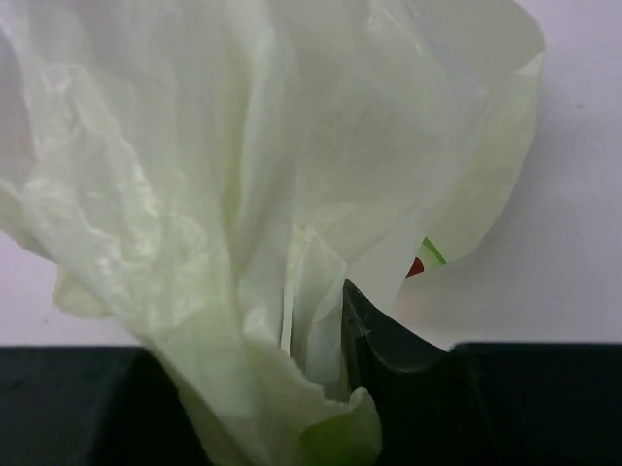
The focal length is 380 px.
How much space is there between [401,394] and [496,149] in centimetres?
28.9

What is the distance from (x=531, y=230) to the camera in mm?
282

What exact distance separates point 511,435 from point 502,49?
36.1cm

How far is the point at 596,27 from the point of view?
11.78 inches

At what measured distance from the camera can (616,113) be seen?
0.916ft

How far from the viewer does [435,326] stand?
28.9cm

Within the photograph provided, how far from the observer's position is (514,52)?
31.1 cm

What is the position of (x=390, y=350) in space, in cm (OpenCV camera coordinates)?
(1.6, 2.4, 7.6)

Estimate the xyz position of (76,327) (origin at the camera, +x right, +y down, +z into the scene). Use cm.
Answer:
(-26.0, 10.8, 42.6)

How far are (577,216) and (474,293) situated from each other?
0.091 m

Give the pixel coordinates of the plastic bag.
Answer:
[194, 194]

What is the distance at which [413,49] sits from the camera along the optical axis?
28.4 cm

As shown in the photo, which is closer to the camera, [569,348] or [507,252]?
[569,348]

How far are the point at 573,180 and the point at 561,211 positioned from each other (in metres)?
0.025

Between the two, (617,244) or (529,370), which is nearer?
(529,370)

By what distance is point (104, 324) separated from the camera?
16.30 inches

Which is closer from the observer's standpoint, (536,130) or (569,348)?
(569,348)

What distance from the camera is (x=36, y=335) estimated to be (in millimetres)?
447
